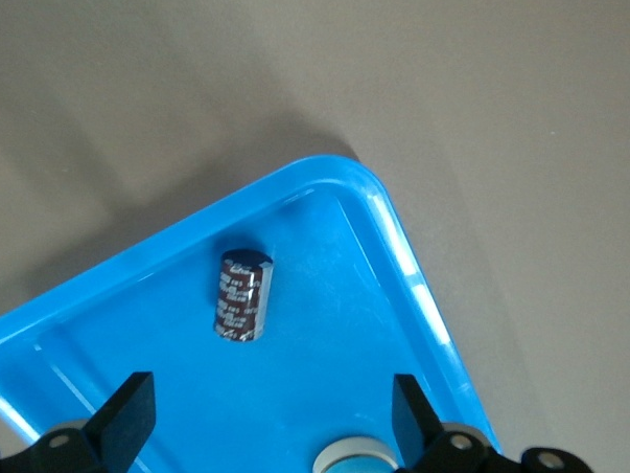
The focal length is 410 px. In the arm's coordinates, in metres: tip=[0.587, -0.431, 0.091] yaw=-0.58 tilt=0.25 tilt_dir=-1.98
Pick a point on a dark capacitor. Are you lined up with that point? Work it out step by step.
Dark capacitor: at (241, 293)
Going straight down, the gripper lands at: (275, 295)
Offset right in the image: about -0.018 m
Offset up in the image: about 0.016 m
Image right, in the arm's axes = (cos(yaw), sin(yaw)) = (cos(-0.58), sin(-0.58)) = (0.836, -0.548)
Image up, in the arm's axes = (-sin(yaw), cos(yaw)) = (0.548, 0.836)
Move = offset right * image right + offset up * image up = -0.018 * (0.836, -0.548) + 0.016 * (0.548, 0.836) = (-0.006, 0.023) m
New position = tip + move = (0.587, -0.431) + (-0.006, 0.023) = (0.581, -0.408) m
Length of the move = sqrt((-0.006)^2 + 0.023^2) = 0.024 m
Lined up (within 0.02 m)? 0.024 >= 0.02, so no
